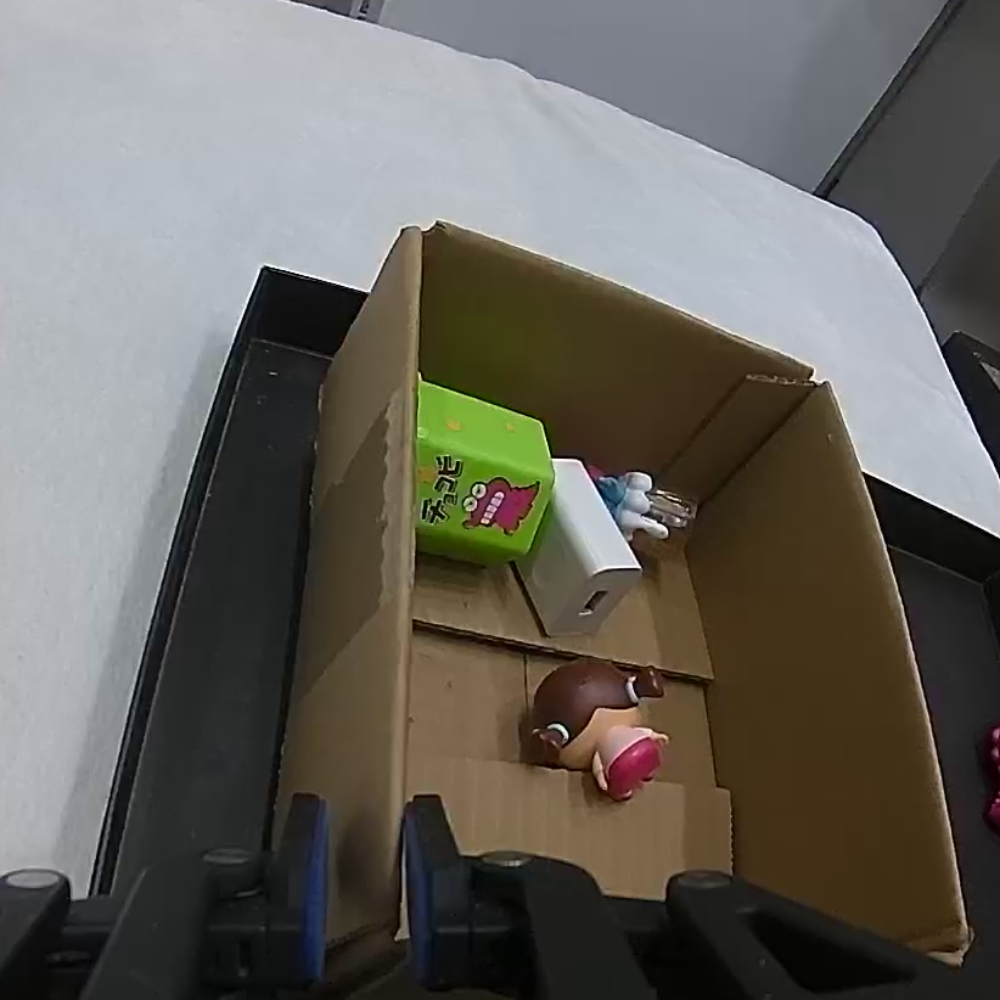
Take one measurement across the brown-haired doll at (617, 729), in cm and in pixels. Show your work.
True size ≈ 4.1 cm
Edges: (532, 712), (667, 740)
Size in pixels = √((667 - 532)² + (740 - 712)²) = 138 px
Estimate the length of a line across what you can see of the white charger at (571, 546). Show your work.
True size ≈ 3.5 cm
Edges: (519, 576), (614, 522)
Size in pixels = √((614 - 519)² + (576 - 522)²) = 109 px
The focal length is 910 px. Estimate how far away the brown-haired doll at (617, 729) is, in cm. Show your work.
Distance from the camera = focal length · true size / size in pixels = 910 · 4.1 / 138 = 27.0 cm
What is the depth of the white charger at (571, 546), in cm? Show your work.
Distance from the camera = focal length · true size / size in pixels = 910 · 3.5 / 109 = 29.2 cm
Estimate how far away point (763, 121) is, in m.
1.413
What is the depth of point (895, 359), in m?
0.529
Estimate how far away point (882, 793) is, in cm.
21.7
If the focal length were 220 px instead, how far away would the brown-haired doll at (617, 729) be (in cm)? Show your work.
Distance from the camera = focal length · true size / size in pixels = 220 · 4.1 / 138 = 6.5 cm
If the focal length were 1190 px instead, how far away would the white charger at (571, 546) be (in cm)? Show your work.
Distance from the camera = focal length · true size / size in pixels = 1190 · 3.5 / 109 = 38.2 cm
